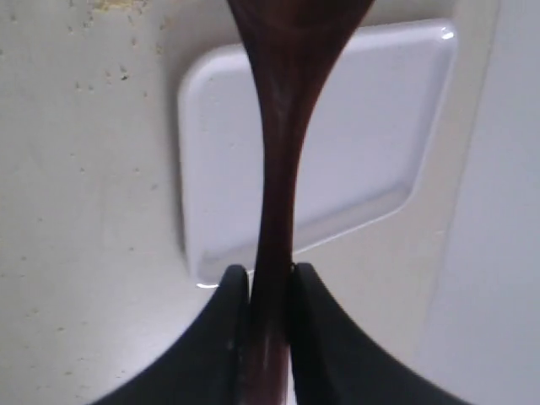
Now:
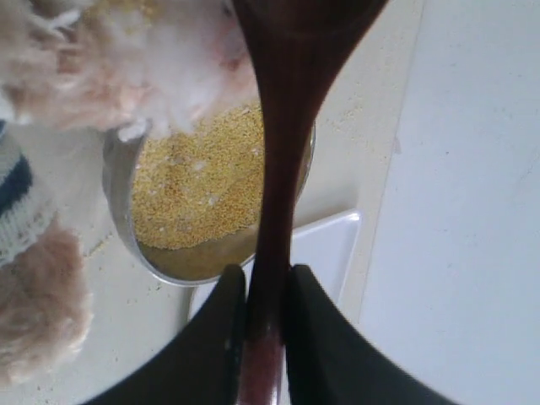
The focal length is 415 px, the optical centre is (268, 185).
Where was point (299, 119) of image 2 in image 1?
moved
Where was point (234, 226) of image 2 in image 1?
out of view
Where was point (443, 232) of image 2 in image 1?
out of view
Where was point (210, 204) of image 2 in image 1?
out of view
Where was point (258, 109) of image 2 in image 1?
out of view
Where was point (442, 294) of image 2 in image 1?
out of view
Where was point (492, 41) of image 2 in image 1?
out of view
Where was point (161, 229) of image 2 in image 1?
out of view
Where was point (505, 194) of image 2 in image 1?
out of view
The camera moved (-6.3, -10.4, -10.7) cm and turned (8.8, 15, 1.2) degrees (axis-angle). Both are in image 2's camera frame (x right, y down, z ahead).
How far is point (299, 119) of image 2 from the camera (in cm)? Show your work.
In image 1: it moved, so can't triangulate
Estimated depth: about 9.7 cm
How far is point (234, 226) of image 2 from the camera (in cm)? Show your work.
In image 1: out of view, so can't triangulate
Estimated depth: about 28.1 cm
